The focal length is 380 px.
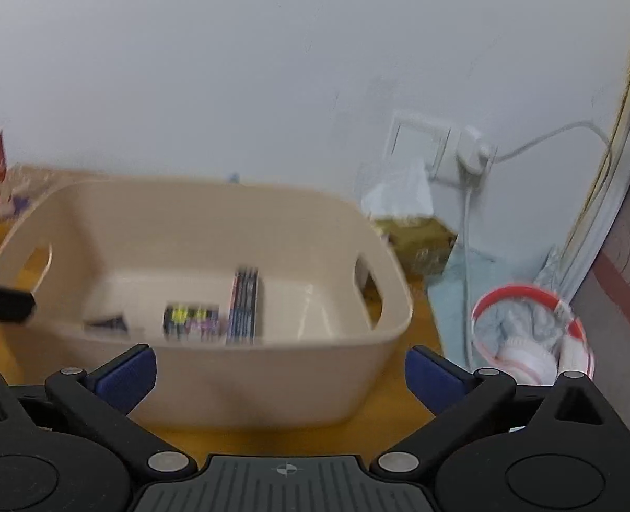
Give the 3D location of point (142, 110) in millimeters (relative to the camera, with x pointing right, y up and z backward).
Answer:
(-266, 230, -541)

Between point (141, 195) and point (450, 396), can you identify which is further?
point (141, 195)

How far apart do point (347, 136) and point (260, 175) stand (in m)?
0.147

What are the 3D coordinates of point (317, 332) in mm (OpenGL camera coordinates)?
(3, -74, -376)

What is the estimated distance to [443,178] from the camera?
0.575 m

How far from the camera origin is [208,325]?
1.091 feet

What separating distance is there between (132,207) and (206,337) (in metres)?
0.145

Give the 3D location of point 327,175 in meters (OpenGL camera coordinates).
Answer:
(0.020, 0.122, -0.589)

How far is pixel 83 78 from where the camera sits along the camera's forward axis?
507mm

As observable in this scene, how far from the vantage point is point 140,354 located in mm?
110

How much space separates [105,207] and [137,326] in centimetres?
12.1

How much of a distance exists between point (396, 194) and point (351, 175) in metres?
0.119

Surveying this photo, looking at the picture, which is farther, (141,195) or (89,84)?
(89,84)

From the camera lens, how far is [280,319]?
1.253 feet

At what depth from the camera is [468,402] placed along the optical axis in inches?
3.09

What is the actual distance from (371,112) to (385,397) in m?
0.389

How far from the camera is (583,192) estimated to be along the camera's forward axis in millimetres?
568

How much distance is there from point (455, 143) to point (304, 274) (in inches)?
12.48

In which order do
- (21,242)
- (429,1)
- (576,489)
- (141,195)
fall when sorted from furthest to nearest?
(429,1)
(141,195)
(21,242)
(576,489)

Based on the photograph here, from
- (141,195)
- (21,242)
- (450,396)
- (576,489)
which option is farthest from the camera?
(141,195)

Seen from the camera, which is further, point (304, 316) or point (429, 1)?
point (429, 1)

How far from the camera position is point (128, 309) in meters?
0.352

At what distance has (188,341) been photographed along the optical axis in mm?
192
